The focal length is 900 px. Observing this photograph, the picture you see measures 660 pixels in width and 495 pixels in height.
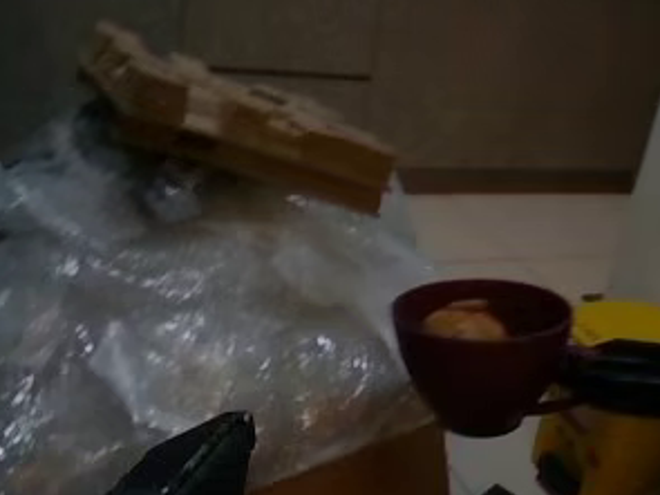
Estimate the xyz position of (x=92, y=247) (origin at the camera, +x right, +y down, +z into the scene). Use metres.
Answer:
(-0.244, 0.002, 0.978)

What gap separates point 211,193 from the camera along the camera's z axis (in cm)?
106.5

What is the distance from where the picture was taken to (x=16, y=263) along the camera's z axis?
37.44 inches

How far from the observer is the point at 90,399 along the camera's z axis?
0.869 meters

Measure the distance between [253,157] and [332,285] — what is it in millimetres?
174

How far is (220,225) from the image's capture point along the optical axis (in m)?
1.042

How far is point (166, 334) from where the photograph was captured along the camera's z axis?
3.112 feet

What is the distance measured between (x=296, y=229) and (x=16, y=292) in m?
0.322

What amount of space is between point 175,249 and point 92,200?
9.9cm

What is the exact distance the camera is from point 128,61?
0.978 m

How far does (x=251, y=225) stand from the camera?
1.060m

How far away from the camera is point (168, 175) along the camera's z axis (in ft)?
3.431

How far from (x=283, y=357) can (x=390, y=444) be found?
8.73 inches

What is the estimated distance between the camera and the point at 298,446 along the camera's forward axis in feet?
3.244

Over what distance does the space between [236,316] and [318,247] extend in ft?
0.507

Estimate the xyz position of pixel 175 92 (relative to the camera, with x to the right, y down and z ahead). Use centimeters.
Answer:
(-15.5, -15.6, 96.6)

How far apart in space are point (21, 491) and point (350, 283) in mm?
451

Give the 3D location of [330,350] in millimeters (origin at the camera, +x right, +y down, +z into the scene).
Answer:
(1, 118, 1027)
